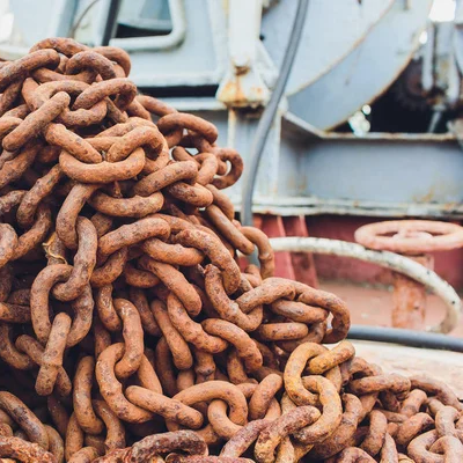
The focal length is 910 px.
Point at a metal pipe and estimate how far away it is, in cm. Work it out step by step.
Position in the image: (383, 262)
Endpoints: (272, 239), (460, 301)
Span in the image = sqrt((460 - 272)^2 + (301 - 239)^2) = 198 px
True span ≈ 66.3 cm
Distance from the camera = focal length * true span / span in the image = 910 * 66.3 / 198 = 304.7 cm
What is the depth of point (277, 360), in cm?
215.2
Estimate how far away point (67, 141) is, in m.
2.037
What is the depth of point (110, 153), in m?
2.048
